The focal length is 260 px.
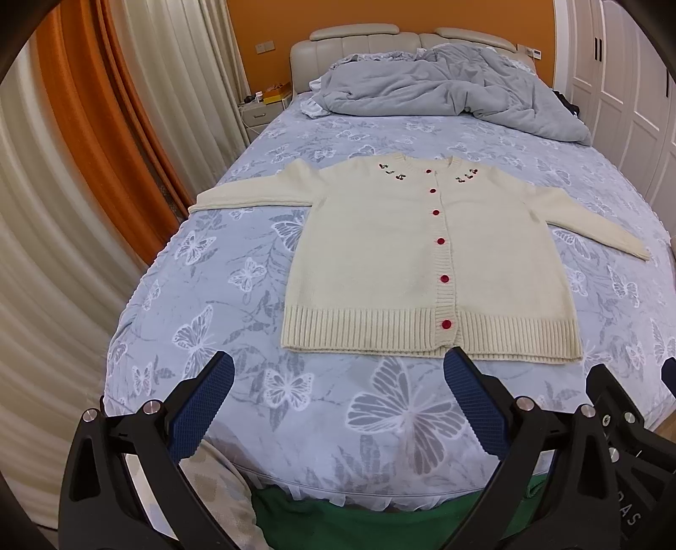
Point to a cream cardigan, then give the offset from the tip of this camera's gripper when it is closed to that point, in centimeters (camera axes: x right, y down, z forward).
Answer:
[426, 261], offset (14.4, -5.7, 26.8)

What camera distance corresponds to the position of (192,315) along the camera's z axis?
406 mm

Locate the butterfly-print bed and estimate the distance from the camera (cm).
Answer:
(252,271), 45.0 cm

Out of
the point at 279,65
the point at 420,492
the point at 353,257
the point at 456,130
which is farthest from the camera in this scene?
the point at 279,65

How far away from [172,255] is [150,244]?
77.4cm

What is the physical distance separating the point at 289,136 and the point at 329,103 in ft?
0.871

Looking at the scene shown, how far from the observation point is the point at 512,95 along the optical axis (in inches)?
34.18

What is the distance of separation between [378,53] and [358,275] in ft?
5.265

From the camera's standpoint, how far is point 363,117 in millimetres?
934

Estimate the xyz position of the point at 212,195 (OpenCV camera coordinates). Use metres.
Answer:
(-0.356, -0.230, 0.664)

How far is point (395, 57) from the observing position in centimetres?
117.3

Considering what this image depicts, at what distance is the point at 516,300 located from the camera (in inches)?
13.11

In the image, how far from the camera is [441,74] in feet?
3.394

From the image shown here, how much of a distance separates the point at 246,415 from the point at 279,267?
25.2 cm

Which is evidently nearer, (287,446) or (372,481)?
(372,481)

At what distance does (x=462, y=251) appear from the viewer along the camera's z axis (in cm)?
40.0

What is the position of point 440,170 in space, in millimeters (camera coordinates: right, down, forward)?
(266, -270, 595)

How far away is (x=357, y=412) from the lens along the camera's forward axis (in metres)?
0.283

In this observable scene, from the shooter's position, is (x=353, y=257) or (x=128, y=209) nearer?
(x=353, y=257)
